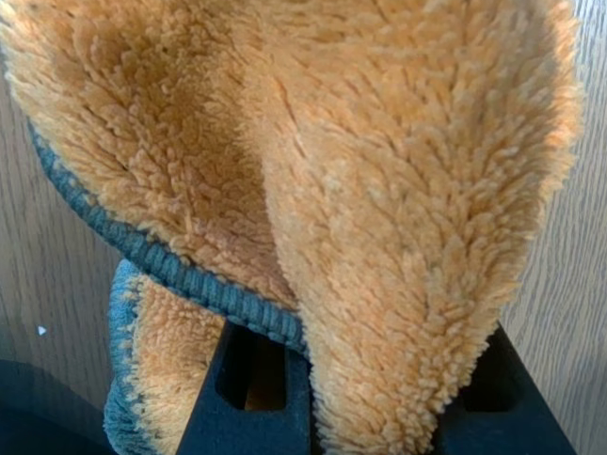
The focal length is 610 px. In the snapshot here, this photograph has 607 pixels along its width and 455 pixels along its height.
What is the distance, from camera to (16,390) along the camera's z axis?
0.52 metres

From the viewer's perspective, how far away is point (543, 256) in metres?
0.45

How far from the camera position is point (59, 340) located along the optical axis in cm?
49.7

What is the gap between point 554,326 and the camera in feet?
1.56

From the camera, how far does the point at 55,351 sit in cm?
50.2

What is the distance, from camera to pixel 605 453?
1.741 feet

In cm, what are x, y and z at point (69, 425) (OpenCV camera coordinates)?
(-21.1, 17.8, 53.4)

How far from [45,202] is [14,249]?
51mm

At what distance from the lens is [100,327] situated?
0.49 metres

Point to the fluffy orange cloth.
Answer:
(355, 138)

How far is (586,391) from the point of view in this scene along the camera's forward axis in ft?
1.65

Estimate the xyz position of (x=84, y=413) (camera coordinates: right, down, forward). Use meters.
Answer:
(-0.195, 0.165, 0.527)
